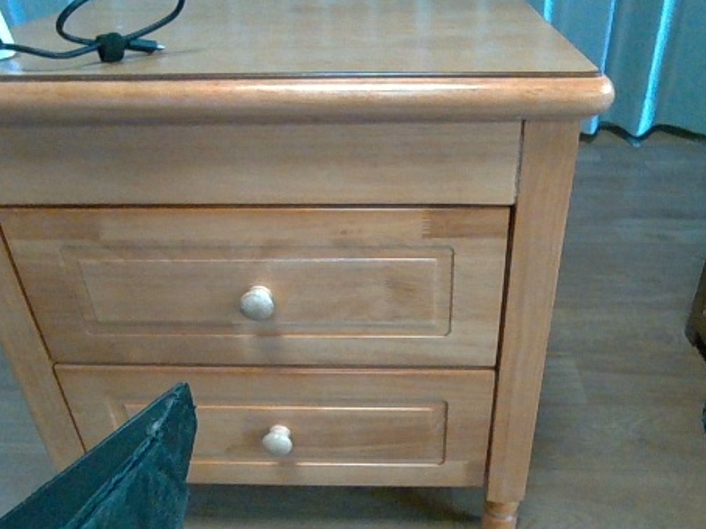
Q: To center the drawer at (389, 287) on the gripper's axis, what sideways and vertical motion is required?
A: Aligning the claw with the drawer at (389, 287) in the gripper's own frame takes 9 mm left and 183 mm down.
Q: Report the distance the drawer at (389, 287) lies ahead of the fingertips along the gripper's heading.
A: Measured along the approach axis, the fingertips are short of the drawer at (389, 287) by 320 mm.
